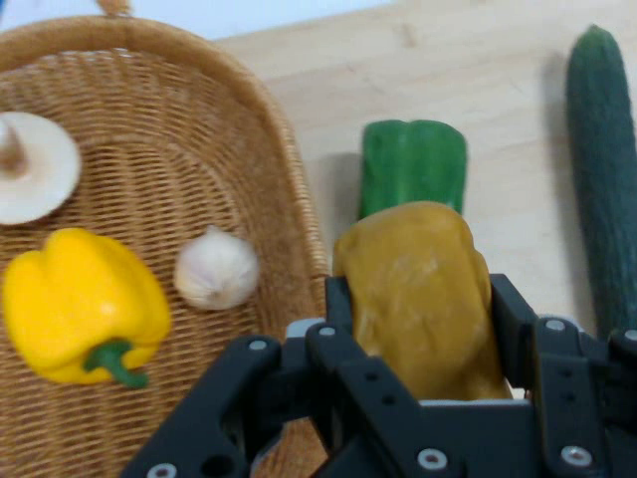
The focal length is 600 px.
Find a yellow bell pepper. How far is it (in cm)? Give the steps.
Pixel: (87, 314)
Edge pixels: (81, 382), (91, 233)
Apparent size = √((91 - 81)² + (382 - 233)²) = 149 px
Actual size ≈ 8.2 cm
Depth = focal length · actual size / apparent size = 600 · 8.2 / 149 = 33.0 cm
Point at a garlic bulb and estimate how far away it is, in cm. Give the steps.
Pixel: (215, 278)
Edge pixels: (180, 254), (253, 290)
Apparent size = √((253 - 180)² + (290 - 254)²) = 81 px
Actual size ≈ 4.7 cm
Depth = focal length · actual size / apparent size = 600 · 4.7 / 81 = 34.8 cm
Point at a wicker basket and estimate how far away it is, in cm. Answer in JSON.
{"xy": [184, 139], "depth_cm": 41.3}
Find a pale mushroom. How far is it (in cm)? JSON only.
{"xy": [41, 161], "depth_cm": 37.6}
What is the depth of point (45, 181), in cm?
37.5
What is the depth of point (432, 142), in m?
0.35
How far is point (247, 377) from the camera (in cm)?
12.7
